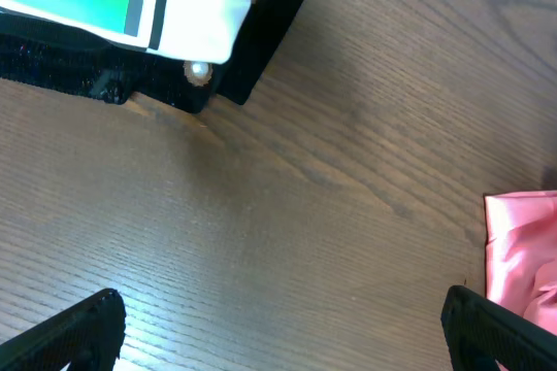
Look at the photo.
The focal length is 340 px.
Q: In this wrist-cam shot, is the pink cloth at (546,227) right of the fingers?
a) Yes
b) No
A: a
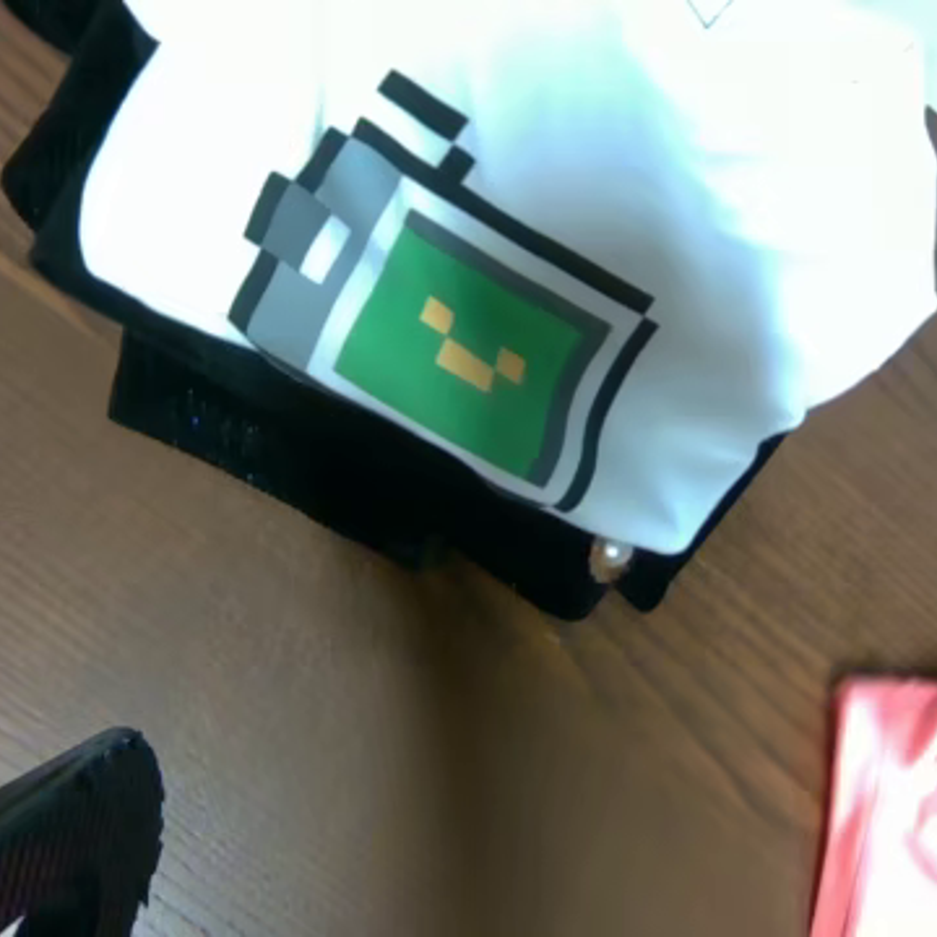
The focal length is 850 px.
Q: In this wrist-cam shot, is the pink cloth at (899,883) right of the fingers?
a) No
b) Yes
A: b
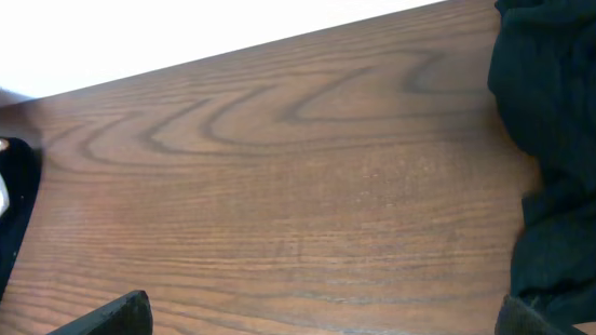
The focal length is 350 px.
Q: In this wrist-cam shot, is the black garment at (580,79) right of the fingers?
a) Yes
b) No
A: a
